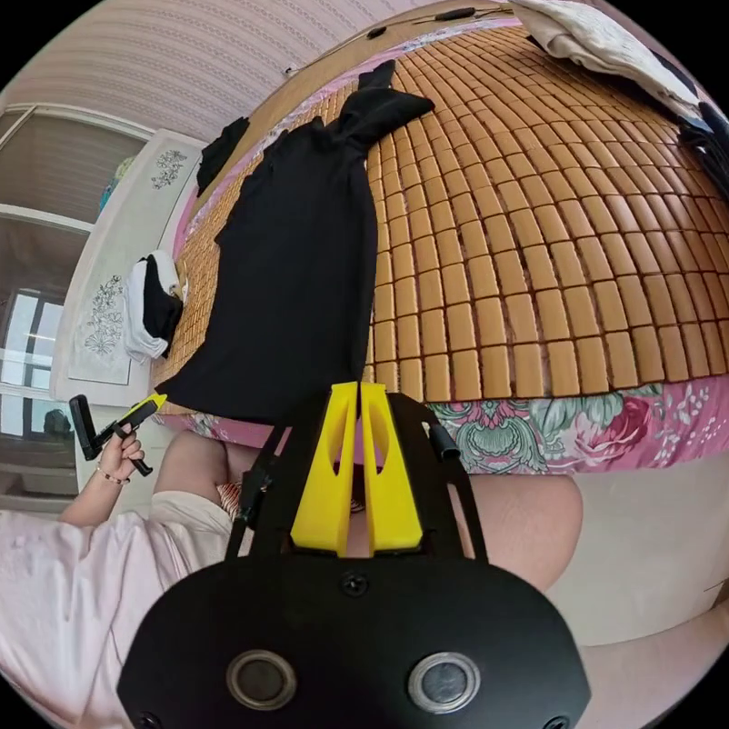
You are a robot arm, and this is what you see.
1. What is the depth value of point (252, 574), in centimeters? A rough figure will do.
4cm.
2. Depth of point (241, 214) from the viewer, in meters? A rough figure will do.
I'd estimate 0.52m.
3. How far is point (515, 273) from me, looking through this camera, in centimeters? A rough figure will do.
Looks like 19cm.
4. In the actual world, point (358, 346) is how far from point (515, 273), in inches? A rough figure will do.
It comes to 6in.
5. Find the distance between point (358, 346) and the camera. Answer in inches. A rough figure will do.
Estimated at 10in.
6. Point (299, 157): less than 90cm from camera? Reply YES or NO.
YES
